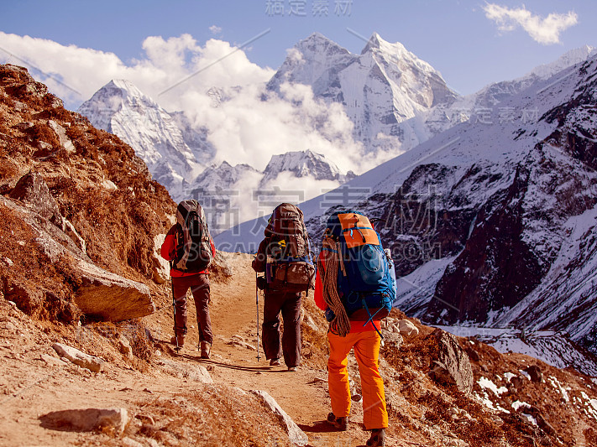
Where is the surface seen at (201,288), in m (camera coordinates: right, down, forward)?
(-1.56, 1.06, 7.63)

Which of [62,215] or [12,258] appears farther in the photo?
[62,215]

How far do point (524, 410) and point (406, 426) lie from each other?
641 cm

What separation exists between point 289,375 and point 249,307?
5.61 m

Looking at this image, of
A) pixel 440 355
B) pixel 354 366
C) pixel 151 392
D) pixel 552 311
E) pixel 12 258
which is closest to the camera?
pixel 151 392

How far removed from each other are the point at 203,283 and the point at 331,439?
350 centimetres

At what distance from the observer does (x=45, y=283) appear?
5374mm

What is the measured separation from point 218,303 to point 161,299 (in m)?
2.57

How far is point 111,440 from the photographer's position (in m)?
3.31

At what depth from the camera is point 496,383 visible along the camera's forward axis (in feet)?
40.0

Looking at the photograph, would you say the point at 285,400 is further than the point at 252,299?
No

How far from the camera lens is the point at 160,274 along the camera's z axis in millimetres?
11398

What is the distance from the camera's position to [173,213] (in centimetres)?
1535

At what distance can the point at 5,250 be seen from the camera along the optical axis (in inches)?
215

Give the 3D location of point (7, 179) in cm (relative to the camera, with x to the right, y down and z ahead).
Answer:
(-568, -85, 929)

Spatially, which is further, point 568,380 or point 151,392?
point 568,380

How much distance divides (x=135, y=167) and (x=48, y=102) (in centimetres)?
339

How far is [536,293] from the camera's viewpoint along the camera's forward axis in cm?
7750

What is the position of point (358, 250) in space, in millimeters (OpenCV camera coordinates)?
(653, 291, 5049)

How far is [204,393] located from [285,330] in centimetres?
274

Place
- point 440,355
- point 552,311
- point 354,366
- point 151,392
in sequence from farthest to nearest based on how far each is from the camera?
point 552,311 → point 440,355 → point 354,366 → point 151,392

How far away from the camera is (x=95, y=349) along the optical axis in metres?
5.30

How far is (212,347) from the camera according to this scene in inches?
337
